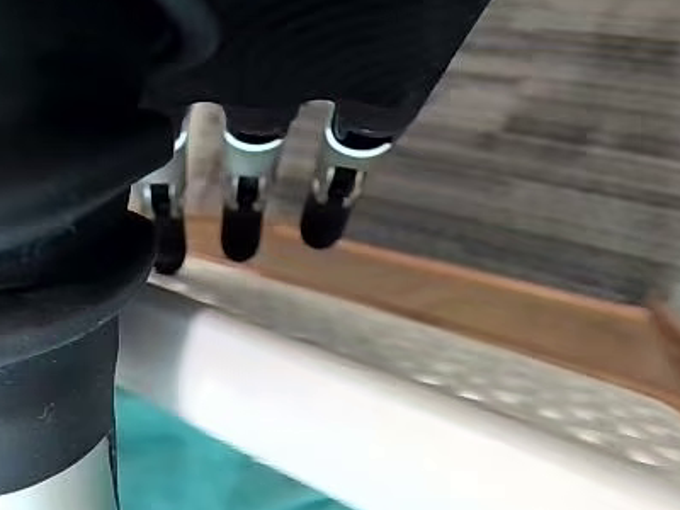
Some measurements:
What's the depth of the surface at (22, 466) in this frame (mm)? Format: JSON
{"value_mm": 61}
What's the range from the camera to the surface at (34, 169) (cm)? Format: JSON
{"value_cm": 4.4}
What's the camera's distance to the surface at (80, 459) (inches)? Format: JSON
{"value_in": 2.7}
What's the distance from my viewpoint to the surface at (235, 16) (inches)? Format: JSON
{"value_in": 3.1}
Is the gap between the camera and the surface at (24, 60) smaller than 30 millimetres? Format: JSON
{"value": false}
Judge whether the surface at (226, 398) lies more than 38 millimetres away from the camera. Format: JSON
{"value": true}
